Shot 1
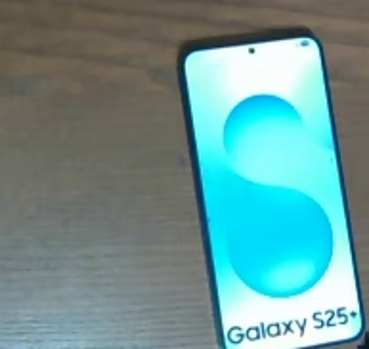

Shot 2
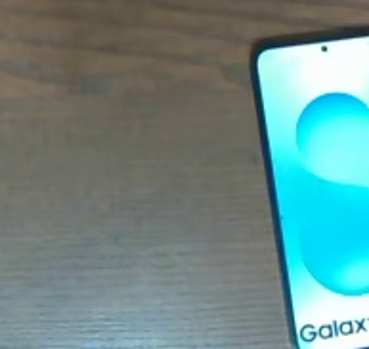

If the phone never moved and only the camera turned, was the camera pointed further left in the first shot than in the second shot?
no

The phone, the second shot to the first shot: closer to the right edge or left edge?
left edge

